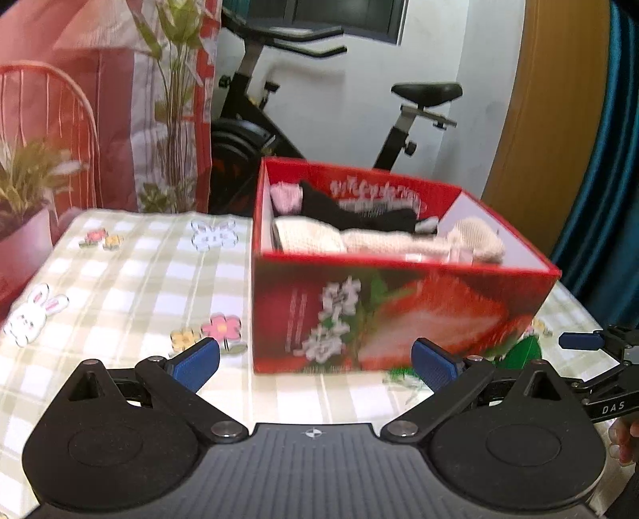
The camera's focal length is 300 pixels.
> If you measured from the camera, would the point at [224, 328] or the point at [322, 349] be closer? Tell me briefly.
Closer: the point at [322, 349]
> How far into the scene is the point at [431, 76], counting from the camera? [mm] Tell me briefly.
It's about 1013 mm away.
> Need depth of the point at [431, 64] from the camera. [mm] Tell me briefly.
983 mm or so.
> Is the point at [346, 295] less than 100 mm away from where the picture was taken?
No
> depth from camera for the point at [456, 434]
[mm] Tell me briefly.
About 54 mm.
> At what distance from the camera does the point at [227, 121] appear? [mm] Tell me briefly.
Estimated at 945 mm.
